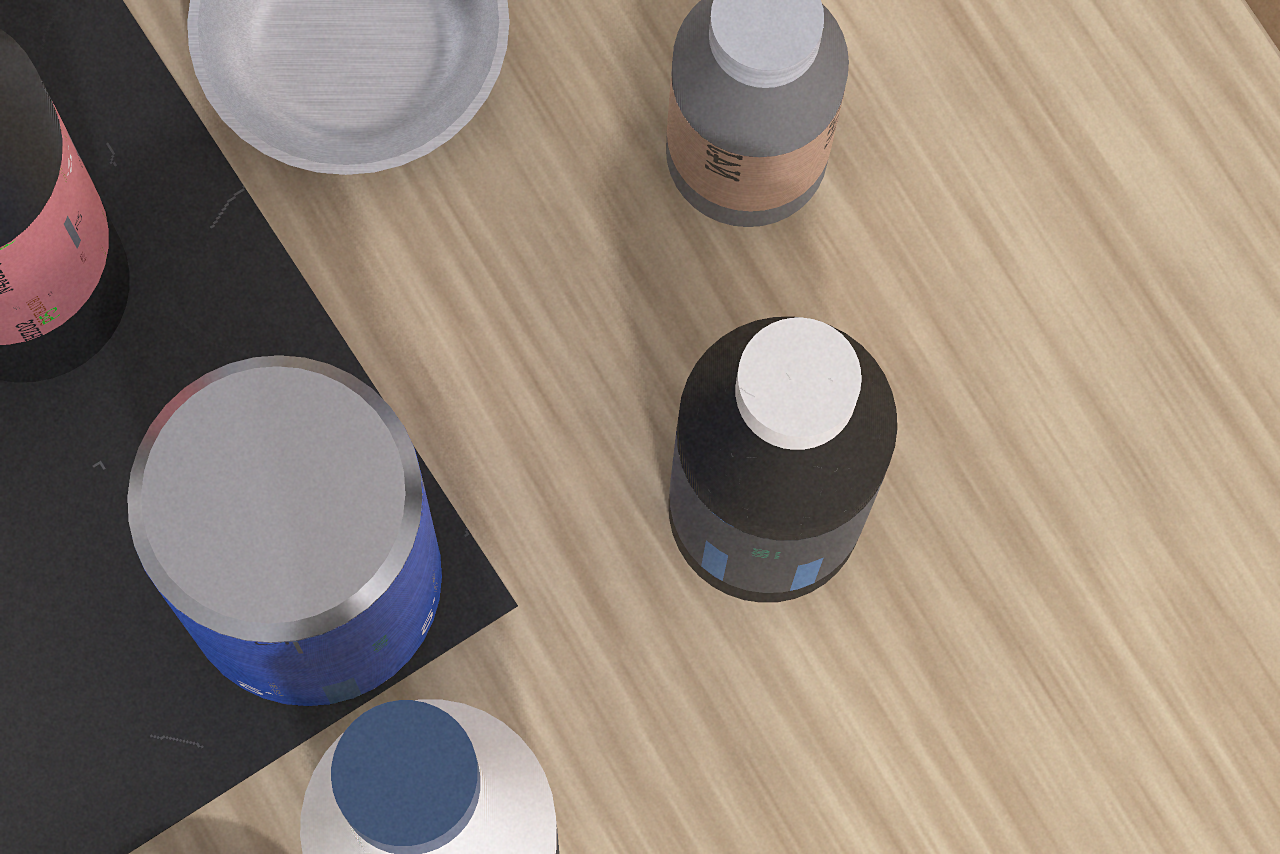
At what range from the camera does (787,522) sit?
2.477 feet

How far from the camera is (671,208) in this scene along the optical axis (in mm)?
882

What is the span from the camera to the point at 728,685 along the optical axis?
0.847 metres

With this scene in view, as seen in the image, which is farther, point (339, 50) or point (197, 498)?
point (339, 50)

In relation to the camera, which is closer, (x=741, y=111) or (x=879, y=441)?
(x=879, y=441)

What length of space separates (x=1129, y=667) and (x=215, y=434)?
27.5 centimetres

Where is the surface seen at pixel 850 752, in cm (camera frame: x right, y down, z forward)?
(6.0, 9.2, 84.3)

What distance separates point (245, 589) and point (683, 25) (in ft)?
0.664

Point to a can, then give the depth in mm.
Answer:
[288,528], 743 mm

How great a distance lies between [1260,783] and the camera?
84.3 centimetres

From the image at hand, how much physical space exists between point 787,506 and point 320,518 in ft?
0.384

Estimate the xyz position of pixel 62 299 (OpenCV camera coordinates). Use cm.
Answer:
(-15.8, -3.5, 81.2)

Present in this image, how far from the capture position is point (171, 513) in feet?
2.438

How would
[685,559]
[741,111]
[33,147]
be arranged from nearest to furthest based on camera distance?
[33,147]
[741,111]
[685,559]

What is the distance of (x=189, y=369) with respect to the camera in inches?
34.10

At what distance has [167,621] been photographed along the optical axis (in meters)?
0.848

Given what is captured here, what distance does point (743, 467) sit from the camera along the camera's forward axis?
29.33 inches

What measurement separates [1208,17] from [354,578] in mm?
332
